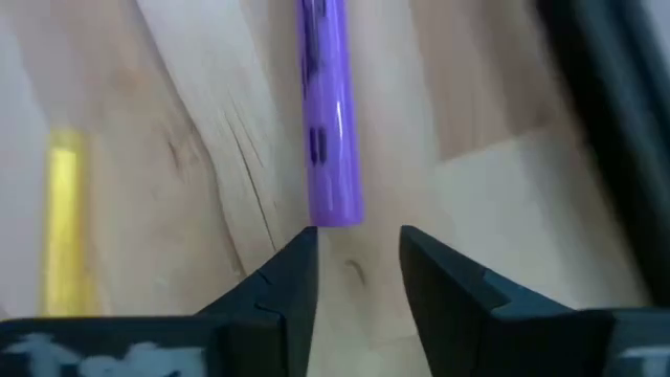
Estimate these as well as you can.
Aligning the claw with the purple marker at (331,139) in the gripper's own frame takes 11 mm left and 32 mm up.
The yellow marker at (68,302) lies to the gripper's left.
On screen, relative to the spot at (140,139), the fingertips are lower.
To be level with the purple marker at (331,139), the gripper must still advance 8 mm.
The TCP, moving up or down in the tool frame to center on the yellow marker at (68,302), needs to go 26 mm down.
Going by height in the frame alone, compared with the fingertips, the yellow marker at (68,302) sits lower.
